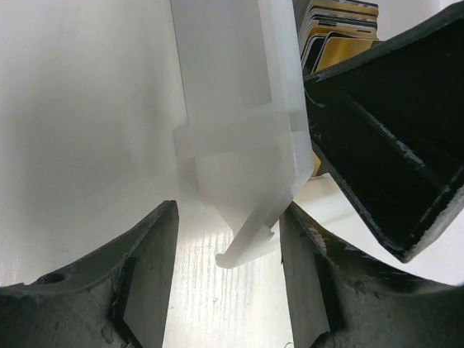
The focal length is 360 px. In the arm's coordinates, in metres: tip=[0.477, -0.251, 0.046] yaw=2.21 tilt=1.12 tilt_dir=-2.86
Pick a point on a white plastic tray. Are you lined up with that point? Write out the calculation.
White plastic tray: pixel (245, 135)
Where the gripper would land if lowered vertically: (228, 208)
Offset right in the picture ~ -0.006 m, after correcting for the viewing angle (in raw pixels, the point is right of the landing spot)
Offset up in the picture ~ 0.027 m
Picture right, in the arm's axes = (cos(yaw), sin(yaw)) = (cos(2.21), sin(2.21)) = (-0.597, 0.803)
Picture up, in the arm's axes = (-sin(yaw), cos(yaw)) = (-0.803, -0.597)
Move = offset right * picture right + offset up * picture up = -0.006 * (-0.597, 0.803) + 0.027 * (-0.803, -0.597) = (-0.018, -0.021) m
New position = tip + move = (0.477, -0.251) + (-0.018, -0.021) = (0.459, -0.272) m
Length of the move = sqrt((-0.018)**2 + (-0.021)**2) = 0.028 m
Lined up (within 0.02 m)? 0.028 >= 0.02, so no
